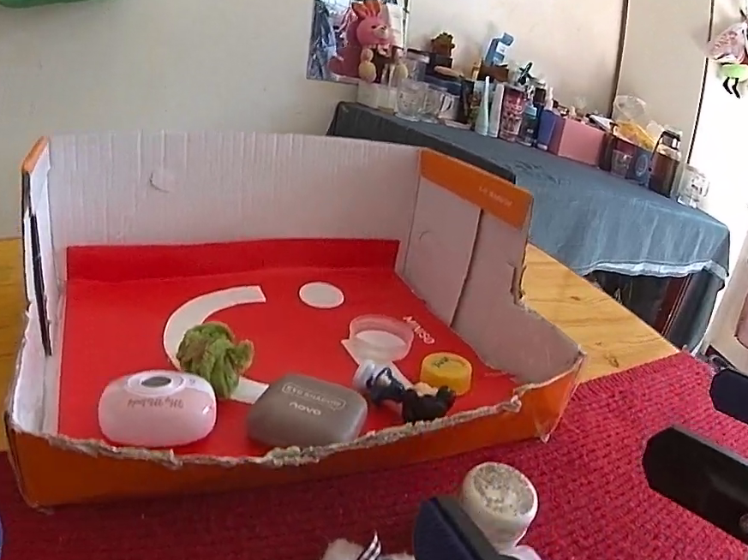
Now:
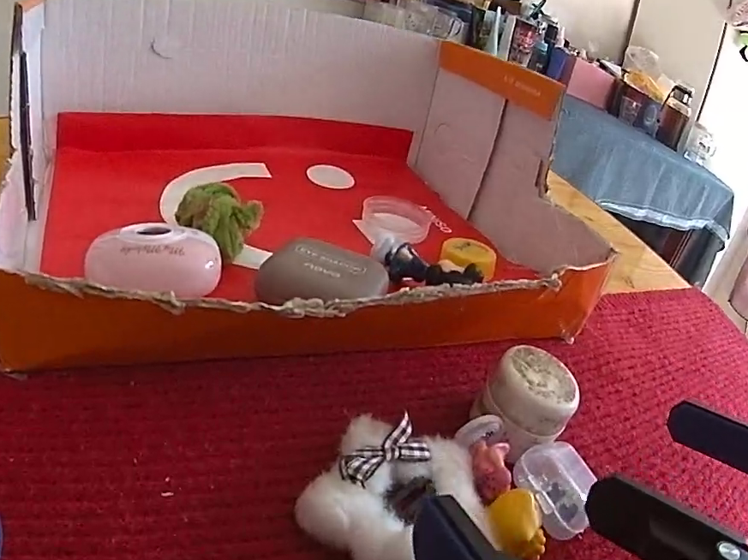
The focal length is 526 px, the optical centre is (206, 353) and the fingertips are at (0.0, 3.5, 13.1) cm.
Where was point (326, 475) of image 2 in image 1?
out of view
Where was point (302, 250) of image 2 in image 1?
[288, 388]
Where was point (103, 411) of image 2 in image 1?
[118, 542]
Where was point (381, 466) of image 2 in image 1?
out of view
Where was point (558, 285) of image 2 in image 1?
[518, 406]
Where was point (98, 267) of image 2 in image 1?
[110, 418]
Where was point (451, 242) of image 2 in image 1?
[430, 359]
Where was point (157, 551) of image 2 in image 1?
out of view
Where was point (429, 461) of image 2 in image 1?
out of view
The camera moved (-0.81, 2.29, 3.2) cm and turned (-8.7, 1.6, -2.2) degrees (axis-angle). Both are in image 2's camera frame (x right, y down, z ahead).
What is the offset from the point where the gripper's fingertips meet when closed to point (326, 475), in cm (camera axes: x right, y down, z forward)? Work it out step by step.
Same point in image 1: out of view, so can't triangulate
Depth by eye ~ 14.4 cm
Right of the camera ~ 3.4 cm
Down from the camera ~ 3.5 cm
Offset = (right, down, depth) - fingertips = (3.4, 3.5, 14.4) - (0.0, 3.5, 13.1) = (3.4, 0.0, 1.3) cm
Between the fingers? maybe
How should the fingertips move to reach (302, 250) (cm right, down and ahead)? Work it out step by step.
Same point in image 1: (288, 388)
Lens distortion: small
Without the rotation = (288, 388) rotated by (8.7, -1.6, 2.2) degrees = (273, 311)
Parallax in y = 311 - 250 = 61 px
Pixels from centre = 311 - 353 = -42 px
Depth = (focal length * move down - pixels from centre * move ahead) / parallax = (526 * 2.29 - (-42) * 3.2) / 61 = (1204.54 - (-134.4)) / 61 = 1338.94 / 61 = 21.9 cm
Right of the camera ~ 4.1 cm
Down from the camera ~ -4.4 cm
Offset = (right, down, depth) - fingertips = (4.1, -4.4, 21.9) - (0.0, 3.5, 13.1) = (4.1, -7.9, 8.8) cm
Between the fingers? no
